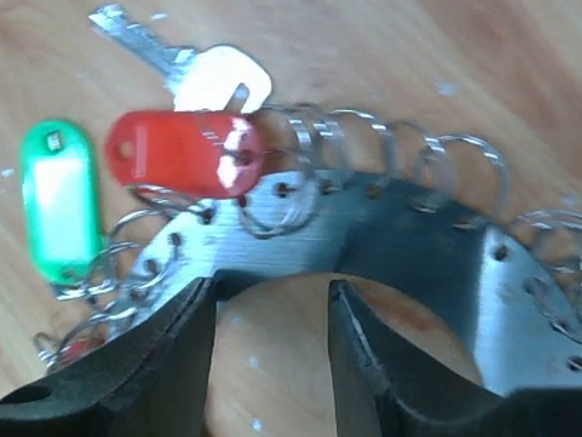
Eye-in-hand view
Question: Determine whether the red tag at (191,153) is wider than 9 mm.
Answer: yes

